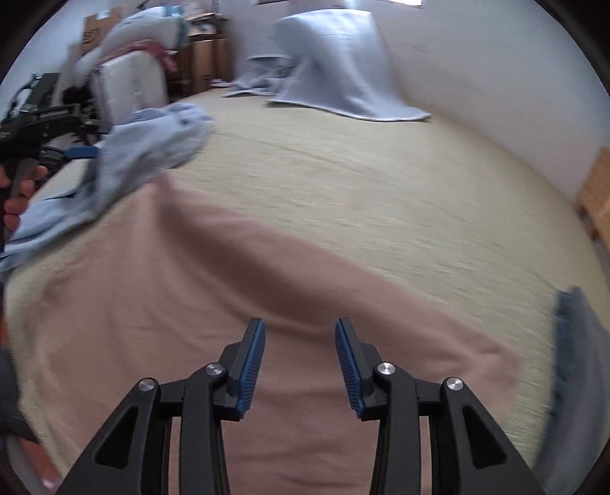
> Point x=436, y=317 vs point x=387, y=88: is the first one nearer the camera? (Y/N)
Y
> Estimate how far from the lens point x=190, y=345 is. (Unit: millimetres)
162 mm
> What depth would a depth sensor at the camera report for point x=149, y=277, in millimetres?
197 mm
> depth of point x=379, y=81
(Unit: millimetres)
646 mm
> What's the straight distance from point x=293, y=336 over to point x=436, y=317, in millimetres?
132 mm
